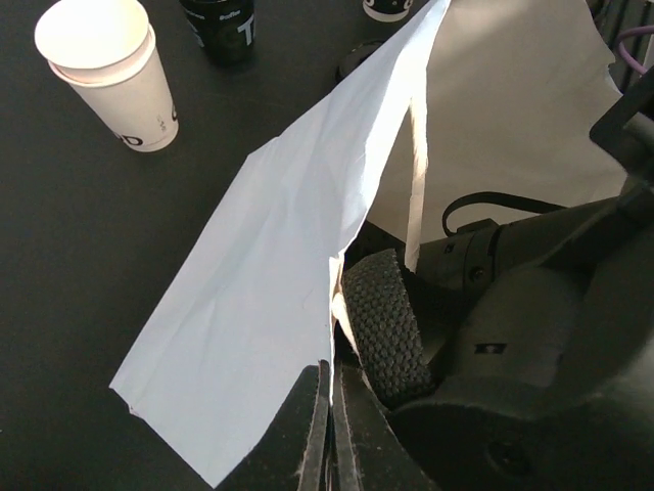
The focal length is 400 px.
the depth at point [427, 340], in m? 0.153 m
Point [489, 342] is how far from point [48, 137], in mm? 502 mm
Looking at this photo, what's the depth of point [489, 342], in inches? 3.1 in
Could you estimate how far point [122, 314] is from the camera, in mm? 359 mm
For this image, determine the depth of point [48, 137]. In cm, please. 42.8 cm
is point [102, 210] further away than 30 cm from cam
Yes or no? yes
